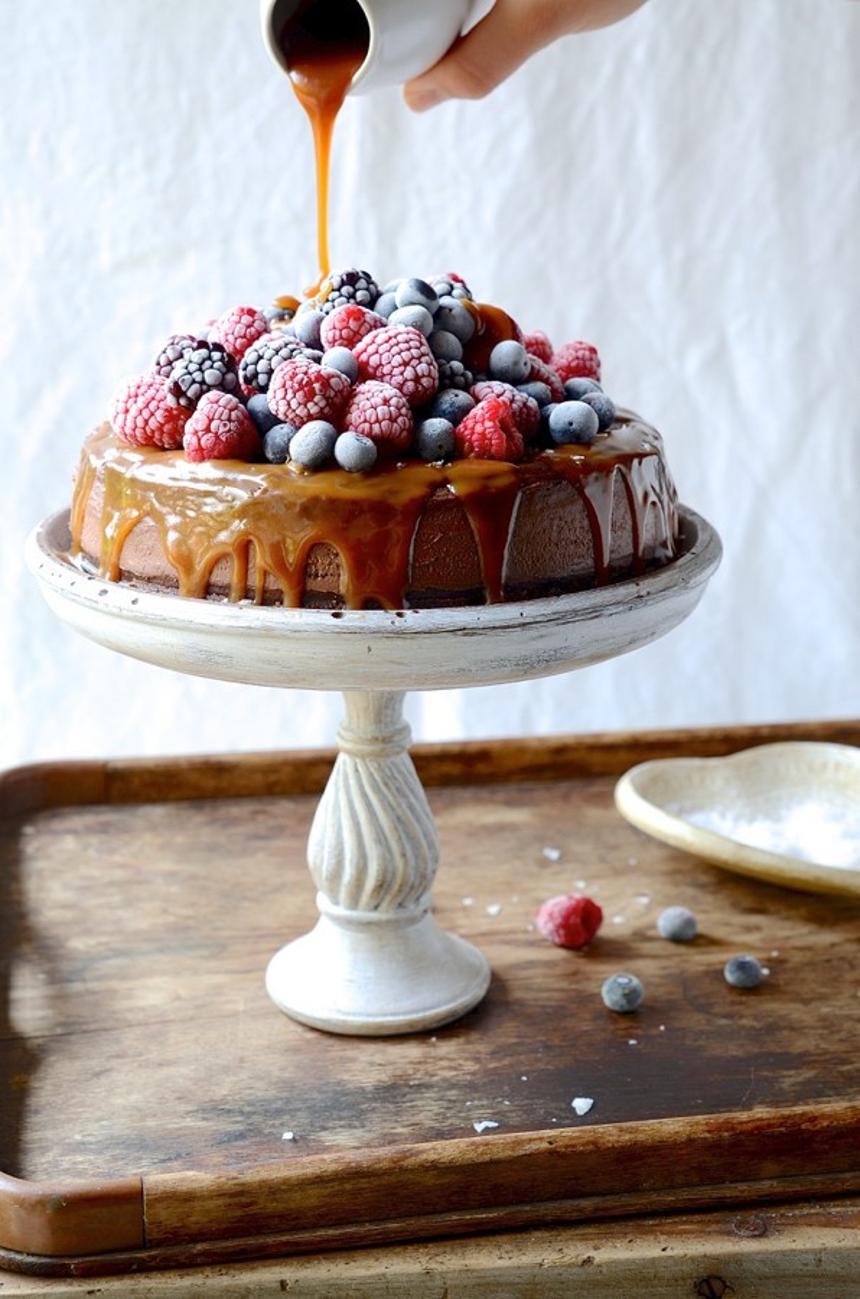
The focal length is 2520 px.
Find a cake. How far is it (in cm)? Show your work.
Pixel: (374, 461)
Edge pixels: (84, 461), (664, 461)
Size in pixels = 664 - 84 = 580 px
True size ~ 19.6 cm
Depth = focal length * true size / size in pixels = 2520 * 19.6 / 580 = 85.2 cm
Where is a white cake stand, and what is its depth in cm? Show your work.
Pixel: (374, 764)
Edge pixels: (357, 614), (409, 1029)
Size in pixels = sqrt((409 - 357)**2 + (1029 - 614)**2) = 418 px
True size ~ 15.0 cm
Depth = focal length * true size / size in pixels = 2520 * 15.0 / 418 = 90.4 cm
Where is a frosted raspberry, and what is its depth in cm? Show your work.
Pixel: (398, 361)
Edge pixels: (362, 338), (436, 387)
Size in pixels = sqrt((436 - 362)**2 + (387 - 338)**2) = 89 px
True size ~ 3.0 cm
Depth = focal length * true size / size in pixels = 2520 * 3.0 / 89 = 84.9 cm
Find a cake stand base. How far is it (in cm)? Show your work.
Pixel: (375, 973)
Edge pixels: (266, 973), (488, 973)
Size in pixels = 488 - 266 = 222 px
True size ~ 8.4 cm
Depth = focal length * true size / size in pixels = 2520 * 8.4 / 222 = 95.4 cm
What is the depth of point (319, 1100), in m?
0.886
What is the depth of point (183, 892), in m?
1.051
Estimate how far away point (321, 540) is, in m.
0.833
